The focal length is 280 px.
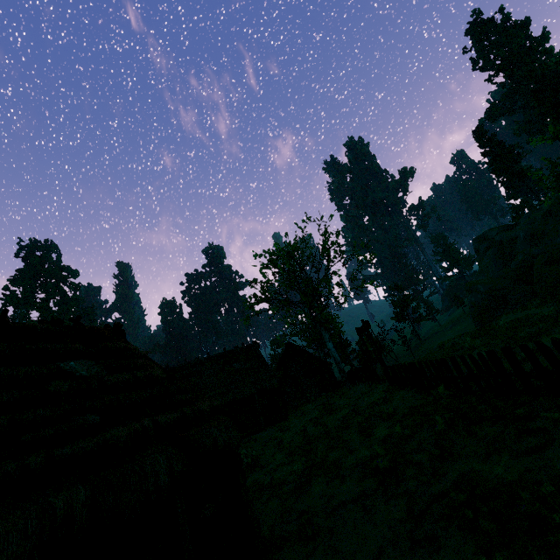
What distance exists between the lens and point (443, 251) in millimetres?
63812

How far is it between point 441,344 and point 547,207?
22878mm

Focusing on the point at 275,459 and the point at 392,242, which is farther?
the point at 392,242

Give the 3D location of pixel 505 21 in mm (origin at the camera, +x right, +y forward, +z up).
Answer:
(42322, 52594, 48567)

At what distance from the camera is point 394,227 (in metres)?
79.7

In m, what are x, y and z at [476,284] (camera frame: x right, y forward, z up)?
(23.15, 33.00, -0.57)

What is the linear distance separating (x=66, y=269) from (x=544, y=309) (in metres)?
88.0

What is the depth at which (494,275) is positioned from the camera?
3428cm

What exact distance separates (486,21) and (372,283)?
207 ft

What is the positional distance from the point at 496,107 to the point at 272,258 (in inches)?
2457

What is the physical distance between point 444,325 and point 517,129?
40322 millimetres

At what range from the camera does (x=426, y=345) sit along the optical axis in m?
43.3

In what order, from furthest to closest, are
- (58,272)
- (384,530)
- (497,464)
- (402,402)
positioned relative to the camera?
(58,272), (402,402), (384,530), (497,464)

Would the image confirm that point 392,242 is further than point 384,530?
Yes

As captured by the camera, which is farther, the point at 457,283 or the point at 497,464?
the point at 457,283

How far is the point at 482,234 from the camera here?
1852 inches

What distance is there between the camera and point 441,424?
773cm

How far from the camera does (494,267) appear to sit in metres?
39.8

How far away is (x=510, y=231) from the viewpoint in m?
40.5

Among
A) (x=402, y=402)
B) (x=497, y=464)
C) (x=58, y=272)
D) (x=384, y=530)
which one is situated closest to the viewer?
(x=497, y=464)

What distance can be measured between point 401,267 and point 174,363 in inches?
2741

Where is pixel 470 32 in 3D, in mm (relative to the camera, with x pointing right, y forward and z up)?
(38487, 56625, 49989)

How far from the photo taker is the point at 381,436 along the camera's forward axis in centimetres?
1066
